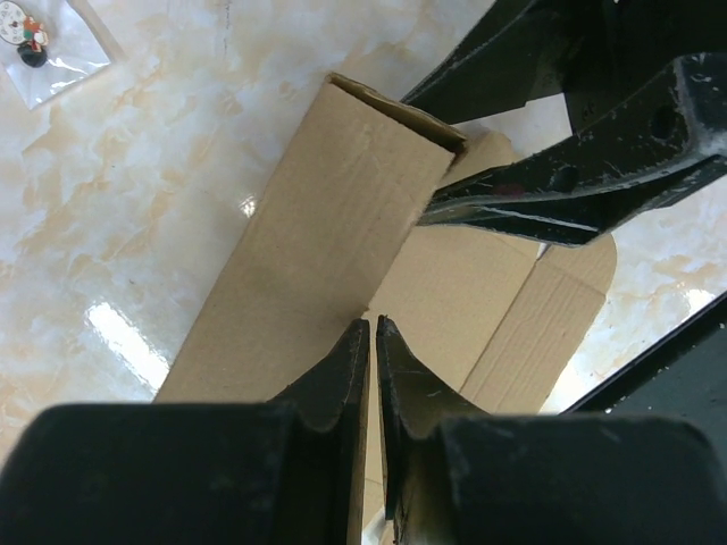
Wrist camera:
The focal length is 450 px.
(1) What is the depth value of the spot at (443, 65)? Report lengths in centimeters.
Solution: Maybe 16.9 cm.
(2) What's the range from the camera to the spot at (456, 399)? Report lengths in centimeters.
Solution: The depth is 8.2 cm.
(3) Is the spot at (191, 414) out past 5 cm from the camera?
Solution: no
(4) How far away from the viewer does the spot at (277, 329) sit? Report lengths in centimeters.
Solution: It's 15.0 cm away.
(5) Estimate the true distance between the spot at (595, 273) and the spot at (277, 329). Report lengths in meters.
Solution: I get 0.216 m.
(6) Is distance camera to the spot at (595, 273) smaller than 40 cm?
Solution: yes
